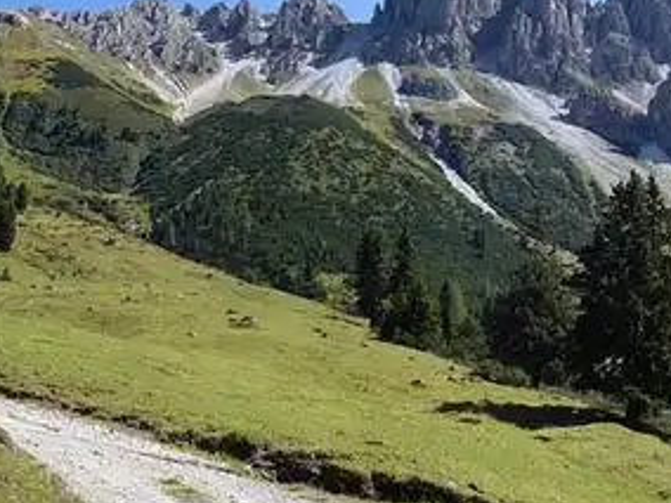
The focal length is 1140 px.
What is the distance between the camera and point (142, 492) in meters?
32.9

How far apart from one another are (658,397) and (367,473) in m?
35.1

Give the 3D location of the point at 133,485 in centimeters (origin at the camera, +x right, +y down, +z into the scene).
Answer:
(-583, 676, 3359)

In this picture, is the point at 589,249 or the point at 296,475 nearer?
the point at 296,475

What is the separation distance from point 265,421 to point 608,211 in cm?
3725

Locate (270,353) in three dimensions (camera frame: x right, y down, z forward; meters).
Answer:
(-4.34, 6.82, 77.29)

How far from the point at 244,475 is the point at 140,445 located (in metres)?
4.45

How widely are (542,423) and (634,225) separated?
1696 cm

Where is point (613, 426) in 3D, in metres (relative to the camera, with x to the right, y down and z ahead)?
(16.03, 10.08, 65.71)

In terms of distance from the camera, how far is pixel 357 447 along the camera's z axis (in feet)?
142

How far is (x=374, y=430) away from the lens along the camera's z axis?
48.3 metres

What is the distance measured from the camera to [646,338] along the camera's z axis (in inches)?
2782

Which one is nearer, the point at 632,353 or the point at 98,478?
the point at 98,478

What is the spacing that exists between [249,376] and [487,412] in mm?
13962

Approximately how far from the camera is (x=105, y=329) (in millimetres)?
78485

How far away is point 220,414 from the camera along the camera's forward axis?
46.8 m

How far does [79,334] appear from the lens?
68.4 m

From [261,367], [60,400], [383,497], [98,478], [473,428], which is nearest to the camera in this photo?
[98,478]

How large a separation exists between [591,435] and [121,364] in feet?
82.2

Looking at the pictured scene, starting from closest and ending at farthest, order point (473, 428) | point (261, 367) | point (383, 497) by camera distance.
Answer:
point (383, 497) < point (473, 428) < point (261, 367)

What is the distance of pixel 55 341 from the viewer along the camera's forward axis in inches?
2411

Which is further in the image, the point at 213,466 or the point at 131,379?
the point at 131,379

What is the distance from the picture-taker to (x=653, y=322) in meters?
70.8
